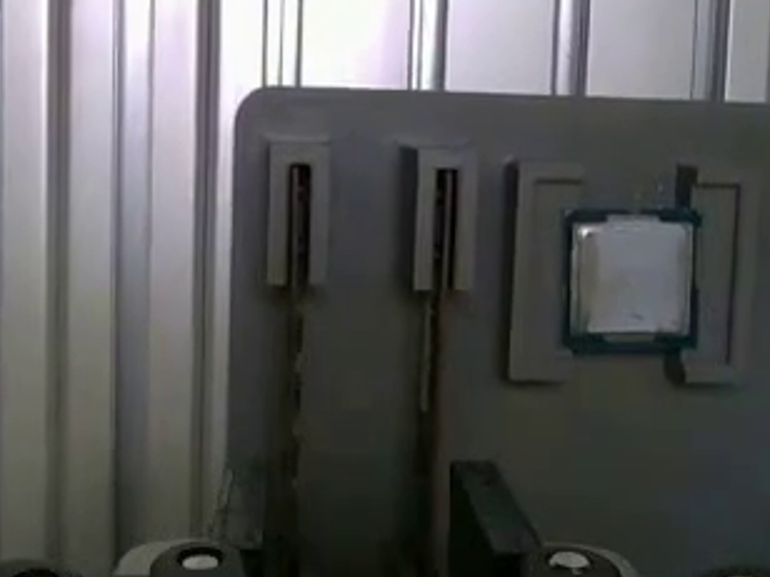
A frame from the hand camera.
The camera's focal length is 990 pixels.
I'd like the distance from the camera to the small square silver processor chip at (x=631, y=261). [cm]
About 25.5 centimetres.

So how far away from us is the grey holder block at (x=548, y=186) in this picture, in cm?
Estimated at 25.7 centimetres.

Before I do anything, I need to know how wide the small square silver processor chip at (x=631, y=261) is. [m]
0.033 metres, roughly.

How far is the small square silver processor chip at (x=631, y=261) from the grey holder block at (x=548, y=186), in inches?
Around 1.1 inches, point to point.

